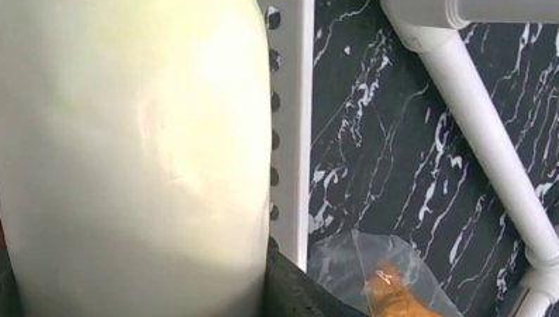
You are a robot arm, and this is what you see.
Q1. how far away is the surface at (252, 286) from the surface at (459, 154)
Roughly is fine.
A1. I'd say 389 mm.

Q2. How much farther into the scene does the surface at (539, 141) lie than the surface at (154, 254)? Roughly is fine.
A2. by 474 mm

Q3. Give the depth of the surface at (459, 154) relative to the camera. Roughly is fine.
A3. Looks like 485 mm.

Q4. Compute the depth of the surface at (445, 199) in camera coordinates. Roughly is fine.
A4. The camera is 489 mm from the surface at (445, 199).

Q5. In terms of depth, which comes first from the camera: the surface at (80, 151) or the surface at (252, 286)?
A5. The surface at (80, 151).

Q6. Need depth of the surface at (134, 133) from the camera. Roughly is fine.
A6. Roughly 95 mm from the viewpoint.

